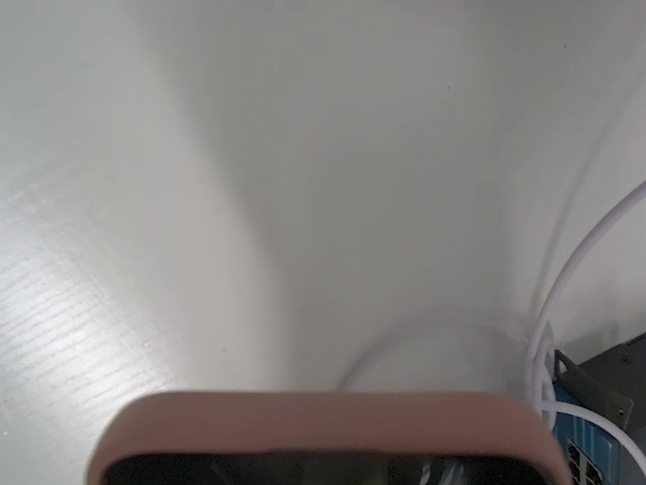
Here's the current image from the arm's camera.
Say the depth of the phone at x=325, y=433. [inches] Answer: 2.4
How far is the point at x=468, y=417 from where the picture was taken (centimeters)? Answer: 6.2
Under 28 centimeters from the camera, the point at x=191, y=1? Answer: yes
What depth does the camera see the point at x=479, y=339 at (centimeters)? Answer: 20.4
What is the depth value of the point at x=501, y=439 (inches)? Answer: 2.3
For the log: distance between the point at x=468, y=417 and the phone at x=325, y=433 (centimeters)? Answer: 2.1
